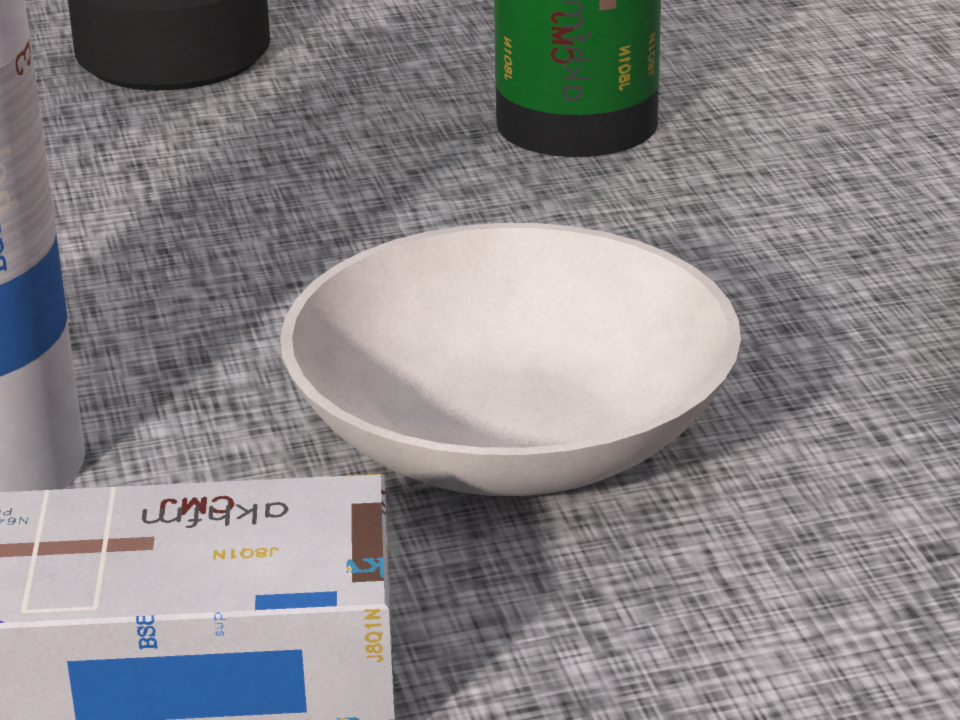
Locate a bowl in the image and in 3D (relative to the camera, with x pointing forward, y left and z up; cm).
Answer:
(510, 354), at (59.8, -0.8, 0.1)

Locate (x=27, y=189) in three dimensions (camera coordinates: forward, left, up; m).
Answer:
(0.514, 0.105, 0.040)

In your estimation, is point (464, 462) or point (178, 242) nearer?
point (464, 462)

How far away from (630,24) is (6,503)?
0.293 meters

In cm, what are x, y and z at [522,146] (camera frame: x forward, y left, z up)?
(71.9, -1.4, 6.9)

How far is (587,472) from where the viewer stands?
1.708ft

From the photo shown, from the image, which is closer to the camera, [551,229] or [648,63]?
[551,229]

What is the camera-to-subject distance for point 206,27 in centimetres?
75.3

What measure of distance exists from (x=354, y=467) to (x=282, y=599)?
0.111 m

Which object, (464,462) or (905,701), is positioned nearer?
(905,701)

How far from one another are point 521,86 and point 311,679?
0.975ft

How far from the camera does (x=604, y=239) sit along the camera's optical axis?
59.8cm

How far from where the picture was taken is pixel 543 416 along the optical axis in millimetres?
573

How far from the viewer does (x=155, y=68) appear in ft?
2.480

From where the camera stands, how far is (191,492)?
48.6 cm

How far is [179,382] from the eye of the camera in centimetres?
59.8

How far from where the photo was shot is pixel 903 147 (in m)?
0.714
